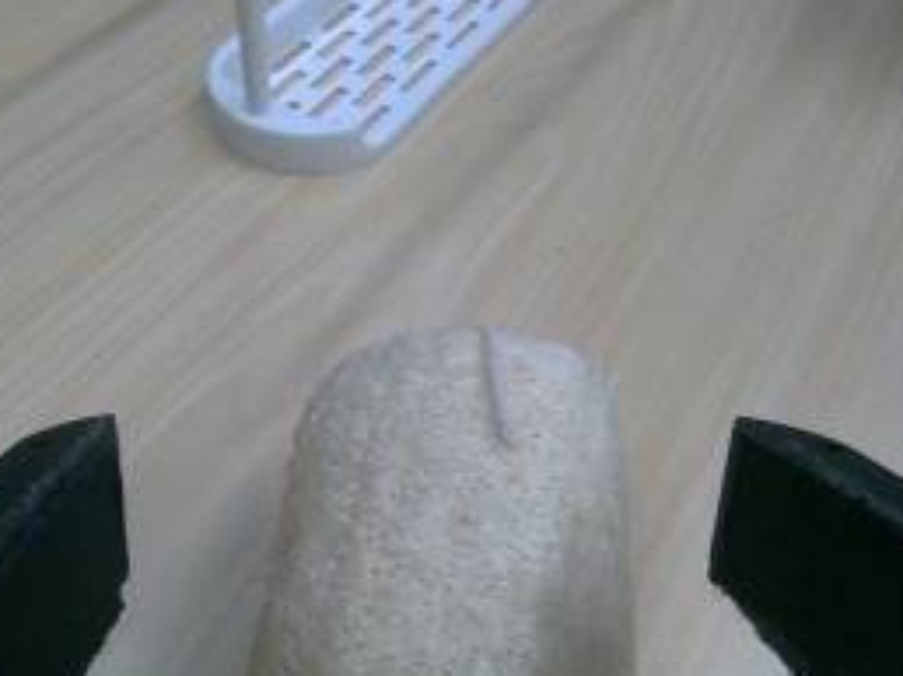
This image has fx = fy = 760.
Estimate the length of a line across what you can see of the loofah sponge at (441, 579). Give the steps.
Physical span ≈ 5.6 cm
Endpoints: (271, 579), (628, 579)
Span in pixels = 628 - 271 = 357 px
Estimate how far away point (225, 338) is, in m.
0.208
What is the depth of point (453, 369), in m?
0.129
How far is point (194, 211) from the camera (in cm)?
23.4
